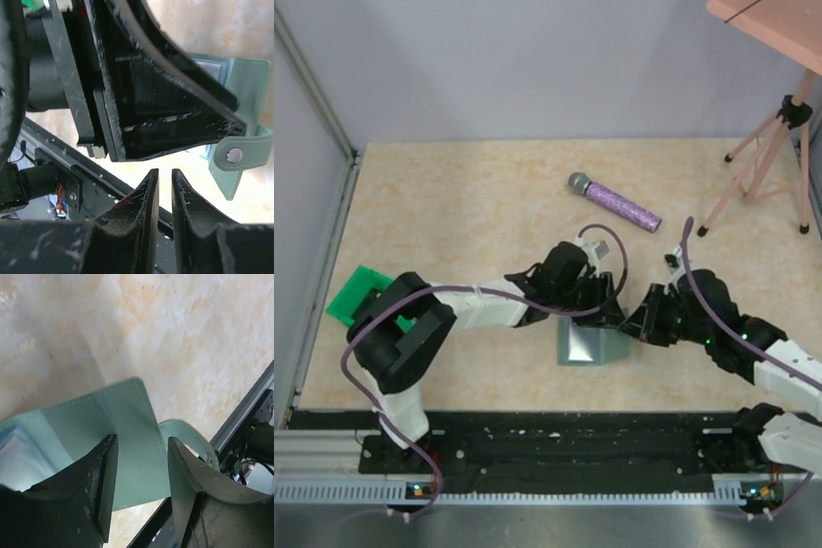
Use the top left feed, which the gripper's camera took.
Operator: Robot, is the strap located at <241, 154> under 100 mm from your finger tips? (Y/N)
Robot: Y
